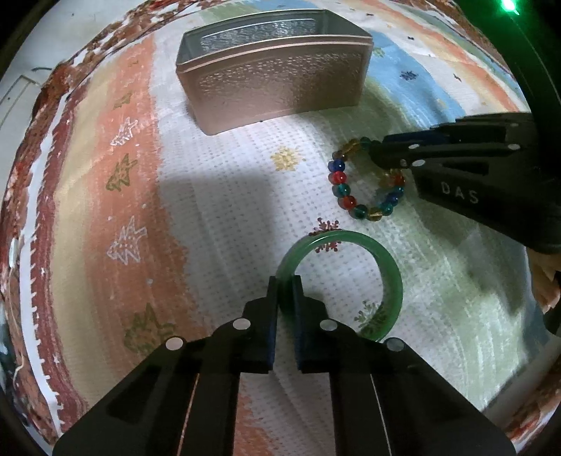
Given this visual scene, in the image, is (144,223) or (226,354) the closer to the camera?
(226,354)

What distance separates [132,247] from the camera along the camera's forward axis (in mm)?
128

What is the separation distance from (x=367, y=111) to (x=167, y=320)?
22.4 centimetres

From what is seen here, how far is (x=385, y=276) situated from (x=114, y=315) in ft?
0.62

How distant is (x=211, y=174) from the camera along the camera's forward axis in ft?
0.47

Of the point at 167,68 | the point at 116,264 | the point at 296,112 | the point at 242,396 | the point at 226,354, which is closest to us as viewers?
the point at 226,354

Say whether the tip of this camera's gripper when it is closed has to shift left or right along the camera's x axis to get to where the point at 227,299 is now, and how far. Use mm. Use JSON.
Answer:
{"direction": "left", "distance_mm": 33}

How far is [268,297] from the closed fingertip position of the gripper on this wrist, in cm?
3.3

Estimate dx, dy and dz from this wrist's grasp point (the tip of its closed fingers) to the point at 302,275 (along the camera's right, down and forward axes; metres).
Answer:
(0.011, -0.009, -0.008)

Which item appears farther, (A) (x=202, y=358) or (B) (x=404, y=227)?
(B) (x=404, y=227)

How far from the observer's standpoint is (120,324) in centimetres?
10.8

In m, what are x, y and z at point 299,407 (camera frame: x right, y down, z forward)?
(0.009, 0.102, 0.094)

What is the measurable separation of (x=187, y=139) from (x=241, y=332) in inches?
6.18

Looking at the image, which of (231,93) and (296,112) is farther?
(296,112)

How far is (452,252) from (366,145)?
4.10 inches

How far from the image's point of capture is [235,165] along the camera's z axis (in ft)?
0.47

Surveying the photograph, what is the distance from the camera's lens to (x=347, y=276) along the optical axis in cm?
12.3

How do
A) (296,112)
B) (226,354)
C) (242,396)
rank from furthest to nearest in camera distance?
(296,112)
(242,396)
(226,354)

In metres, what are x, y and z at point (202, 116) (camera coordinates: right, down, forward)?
(-0.062, -0.087, 0.137)

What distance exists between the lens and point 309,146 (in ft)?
0.49

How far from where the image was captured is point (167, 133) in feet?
0.53

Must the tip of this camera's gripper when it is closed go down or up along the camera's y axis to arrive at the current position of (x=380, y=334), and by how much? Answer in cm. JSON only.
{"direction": "down", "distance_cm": 2.6}

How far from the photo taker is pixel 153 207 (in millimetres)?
137

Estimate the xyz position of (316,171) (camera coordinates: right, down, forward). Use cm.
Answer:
(2.2, -4.1, 14.3)

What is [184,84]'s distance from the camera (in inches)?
4.17

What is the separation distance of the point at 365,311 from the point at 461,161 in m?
0.10
